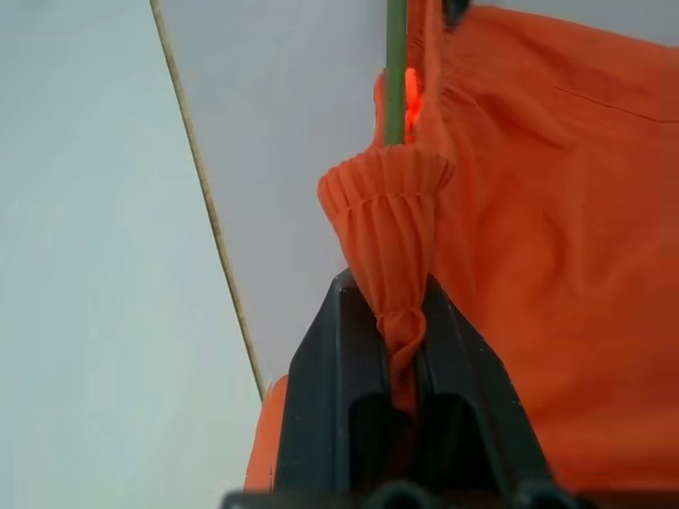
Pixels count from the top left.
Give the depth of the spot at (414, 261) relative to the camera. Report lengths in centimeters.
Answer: 6.8 cm, roughly.
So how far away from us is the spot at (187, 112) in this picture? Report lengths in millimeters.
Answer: It's roughly 360 mm from the lens.
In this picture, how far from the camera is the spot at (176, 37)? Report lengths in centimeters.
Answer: It's about 39.3 cm away.
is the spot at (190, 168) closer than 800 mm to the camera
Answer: yes
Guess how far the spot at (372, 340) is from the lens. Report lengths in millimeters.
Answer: Maybe 64 mm.
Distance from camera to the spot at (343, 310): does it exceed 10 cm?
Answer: no
